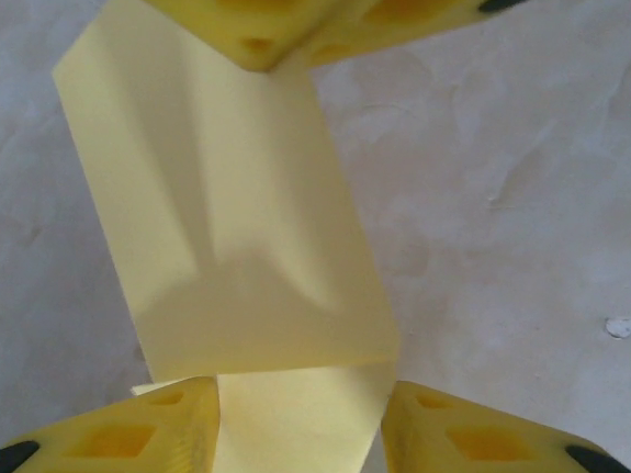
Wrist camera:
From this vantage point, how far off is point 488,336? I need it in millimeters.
121 millimeters
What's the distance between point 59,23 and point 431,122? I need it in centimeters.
15.9 centimeters
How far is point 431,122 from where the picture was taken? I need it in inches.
5.2 inches
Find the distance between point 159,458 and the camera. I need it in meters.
0.059 meters
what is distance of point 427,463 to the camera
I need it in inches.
2.5 inches
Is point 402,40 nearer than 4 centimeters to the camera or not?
nope
